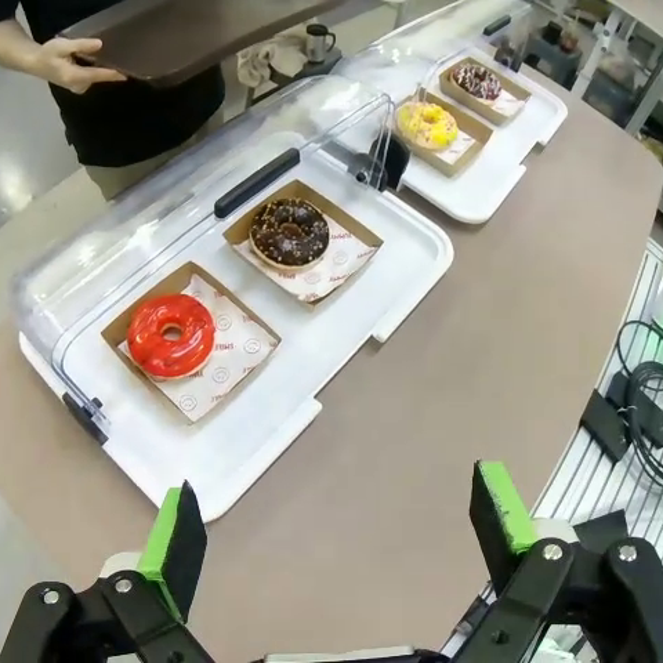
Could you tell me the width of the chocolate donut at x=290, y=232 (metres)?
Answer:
0.093 metres
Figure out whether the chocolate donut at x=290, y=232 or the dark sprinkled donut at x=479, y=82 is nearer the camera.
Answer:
the chocolate donut
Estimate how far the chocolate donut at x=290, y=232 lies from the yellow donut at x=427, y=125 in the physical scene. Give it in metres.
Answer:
0.294 metres
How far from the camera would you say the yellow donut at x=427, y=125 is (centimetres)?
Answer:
66.8 centimetres
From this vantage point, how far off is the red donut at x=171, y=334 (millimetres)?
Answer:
510 millimetres
